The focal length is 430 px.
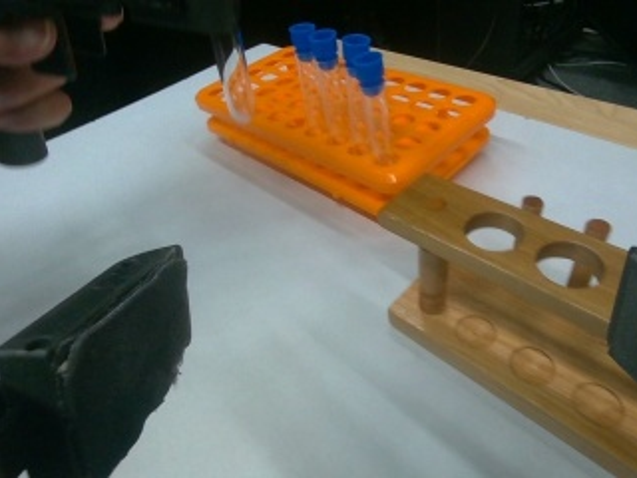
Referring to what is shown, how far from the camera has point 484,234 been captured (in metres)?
0.28

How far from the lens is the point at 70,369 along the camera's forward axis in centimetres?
5.8

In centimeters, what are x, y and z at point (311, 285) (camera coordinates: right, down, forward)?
(-0.4, 3.0, 27.5)

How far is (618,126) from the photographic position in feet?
1.21

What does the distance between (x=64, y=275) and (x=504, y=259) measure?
0.31m

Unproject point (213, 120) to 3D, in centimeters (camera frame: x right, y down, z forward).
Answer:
(-9.6, -11.1, 41.2)

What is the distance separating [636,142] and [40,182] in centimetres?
54.7

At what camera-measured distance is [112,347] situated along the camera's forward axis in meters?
0.07

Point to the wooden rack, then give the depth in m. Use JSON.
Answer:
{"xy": [518, 259], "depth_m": 0.150}

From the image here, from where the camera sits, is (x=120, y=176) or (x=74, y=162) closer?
(x=120, y=176)

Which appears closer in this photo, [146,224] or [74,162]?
[146,224]

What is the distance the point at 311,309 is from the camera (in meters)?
0.26

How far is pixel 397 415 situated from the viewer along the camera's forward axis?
0.672 feet

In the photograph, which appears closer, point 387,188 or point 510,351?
point 510,351

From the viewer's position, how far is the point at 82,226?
1.216 ft

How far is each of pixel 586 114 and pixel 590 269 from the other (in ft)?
1.04

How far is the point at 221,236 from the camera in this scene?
32.7 cm

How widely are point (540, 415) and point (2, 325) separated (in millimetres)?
329
